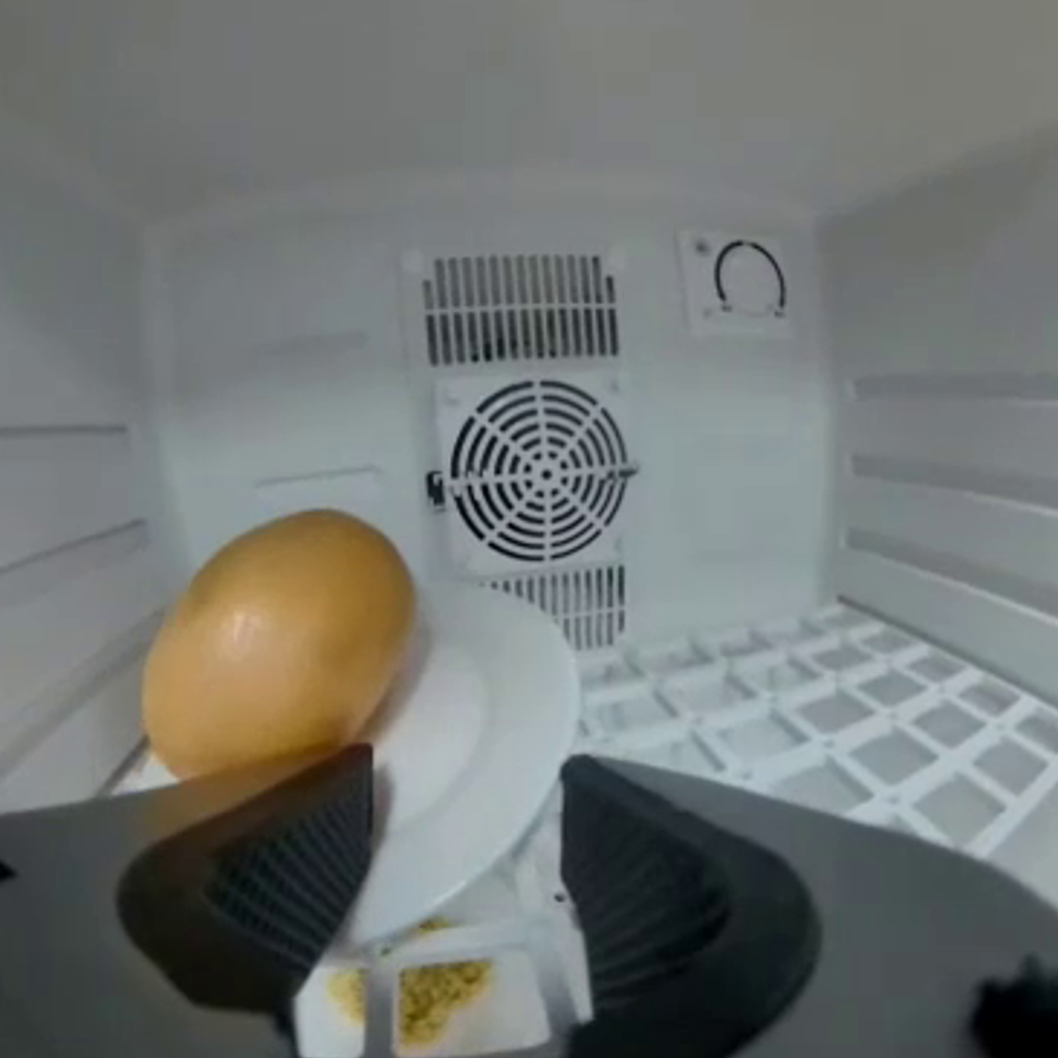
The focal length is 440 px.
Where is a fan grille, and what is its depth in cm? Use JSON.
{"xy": [539, 469], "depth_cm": 18.9}
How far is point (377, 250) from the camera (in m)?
0.16
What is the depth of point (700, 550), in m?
0.20
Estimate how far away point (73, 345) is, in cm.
12.4
